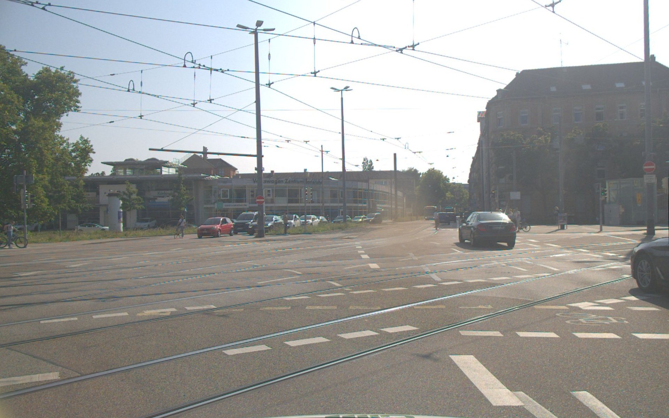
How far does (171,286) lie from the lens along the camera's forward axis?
482 inches

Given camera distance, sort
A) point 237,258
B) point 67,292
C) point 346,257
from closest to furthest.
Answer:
point 67,292, point 346,257, point 237,258

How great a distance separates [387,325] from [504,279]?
541cm

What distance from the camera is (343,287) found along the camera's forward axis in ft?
36.9

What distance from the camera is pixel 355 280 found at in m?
12.6

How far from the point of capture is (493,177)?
75446mm

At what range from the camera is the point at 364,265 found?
1621 cm

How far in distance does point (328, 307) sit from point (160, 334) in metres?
2.73

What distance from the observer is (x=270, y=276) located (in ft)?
45.7

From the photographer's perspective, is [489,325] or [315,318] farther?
[315,318]

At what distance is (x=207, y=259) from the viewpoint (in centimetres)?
2024

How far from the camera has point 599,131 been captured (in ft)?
208

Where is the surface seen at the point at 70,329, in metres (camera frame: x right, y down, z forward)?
(-3.65, 1.59, 7.62)

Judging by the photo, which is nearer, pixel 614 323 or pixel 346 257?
pixel 614 323

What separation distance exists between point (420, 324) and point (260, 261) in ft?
39.7

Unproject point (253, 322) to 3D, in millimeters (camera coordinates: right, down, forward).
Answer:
(-1195, 1544, 7799)

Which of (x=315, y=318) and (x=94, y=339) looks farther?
(x=315, y=318)

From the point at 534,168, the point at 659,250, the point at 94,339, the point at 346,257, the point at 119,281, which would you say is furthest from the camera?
the point at 534,168

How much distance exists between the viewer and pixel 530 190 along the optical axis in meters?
73.1

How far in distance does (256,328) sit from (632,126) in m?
74.8

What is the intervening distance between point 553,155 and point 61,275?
222 ft

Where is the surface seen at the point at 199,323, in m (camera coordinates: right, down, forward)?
(-1.95, 1.56, 7.81)

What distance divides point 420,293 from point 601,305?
3.08 metres
